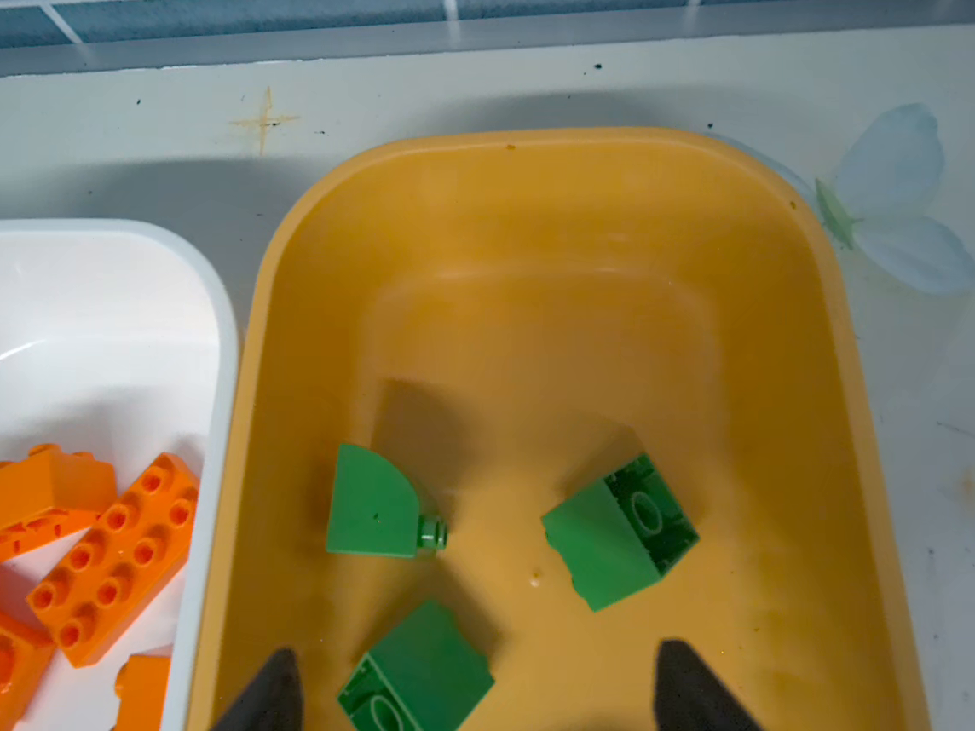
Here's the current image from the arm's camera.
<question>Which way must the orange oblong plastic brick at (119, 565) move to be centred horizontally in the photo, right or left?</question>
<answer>right</answer>
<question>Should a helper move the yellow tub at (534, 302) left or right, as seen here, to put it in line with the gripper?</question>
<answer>left</answer>
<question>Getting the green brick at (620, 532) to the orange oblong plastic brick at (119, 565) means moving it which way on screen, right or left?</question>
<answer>left</answer>
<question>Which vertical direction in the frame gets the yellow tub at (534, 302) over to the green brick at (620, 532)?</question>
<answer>down</answer>
